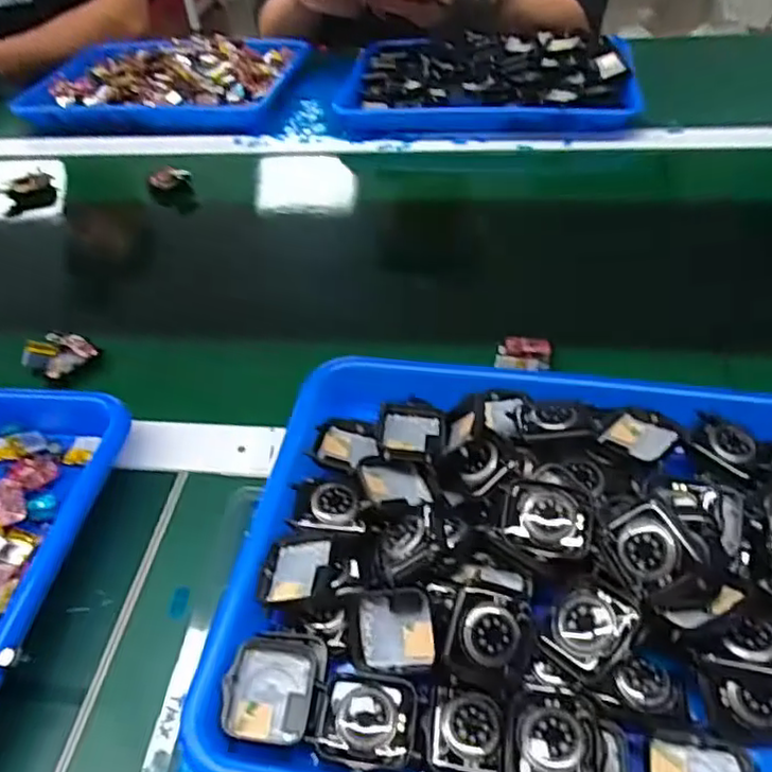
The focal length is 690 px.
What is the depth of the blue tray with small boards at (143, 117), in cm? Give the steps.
Edge pixels: (22, 91), (289, 87)
Real span ≈ 34.3 cm
Span in pixels = √((289 − 22)² + (91 − 87)²) = 267 px
Depth = focal length × real span ÷ span in pixels = 690 × 34.3 ÷ 267 = 88.6 cm
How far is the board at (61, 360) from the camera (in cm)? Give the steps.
Edge pixels: (22, 352), (100, 357)
Real span ≈ 5.8 cm
Span in pixels = √((100 − 22)² + (357 − 352)²) = 78 px
Depth = focal length × real span ÷ span in pixels = 690 × 5.8 ÷ 78 = 51.3 cm
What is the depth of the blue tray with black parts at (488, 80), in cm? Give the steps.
Edge pixels: (335, 101), (641, 94)
Real span ≈ 34.8 cm
Span in pixels = √((641 − 335)² + (101 − 94)²) = 306 px
Depth = focal length × real span ÷ span in pixels = 690 × 34.8 ÷ 306 = 78.5 cm
